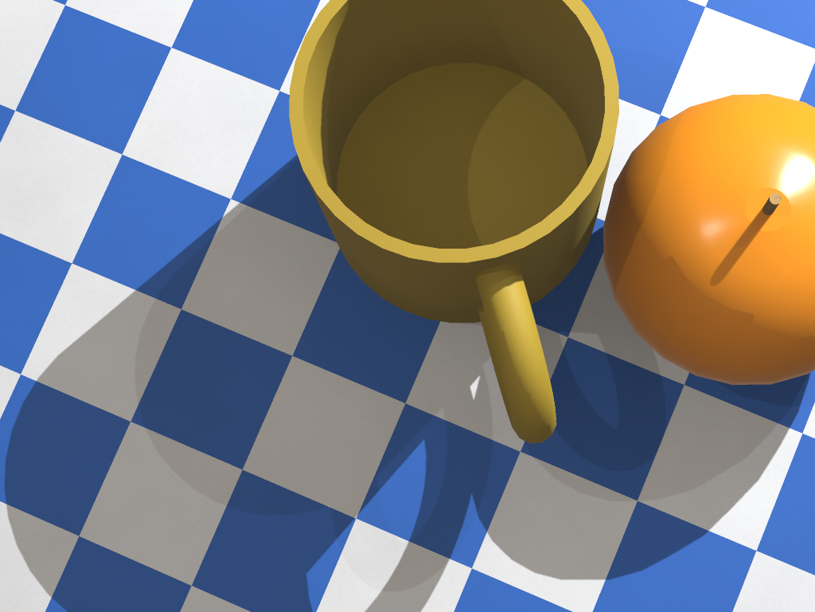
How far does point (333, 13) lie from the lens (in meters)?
0.373

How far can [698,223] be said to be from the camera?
37.9 cm

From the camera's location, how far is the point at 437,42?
0.429 m

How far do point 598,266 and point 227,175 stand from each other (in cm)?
9.9

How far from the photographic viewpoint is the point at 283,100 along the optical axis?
45.2cm

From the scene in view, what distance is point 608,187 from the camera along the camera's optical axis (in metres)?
0.443

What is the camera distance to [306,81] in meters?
0.372

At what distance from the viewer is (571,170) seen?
0.440 metres

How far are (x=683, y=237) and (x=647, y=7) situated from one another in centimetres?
9.4

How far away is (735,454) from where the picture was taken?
430 millimetres

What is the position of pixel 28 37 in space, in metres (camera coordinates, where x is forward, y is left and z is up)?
(0.459, 0.101, 0.071)

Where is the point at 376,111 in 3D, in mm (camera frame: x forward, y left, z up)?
(446, 8, 50)

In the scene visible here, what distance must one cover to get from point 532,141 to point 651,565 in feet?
0.363

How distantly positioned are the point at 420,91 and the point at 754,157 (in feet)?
0.331

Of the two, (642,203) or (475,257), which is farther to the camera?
(642,203)

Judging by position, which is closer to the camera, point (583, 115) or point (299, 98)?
point (299, 98)

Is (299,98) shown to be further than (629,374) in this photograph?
No
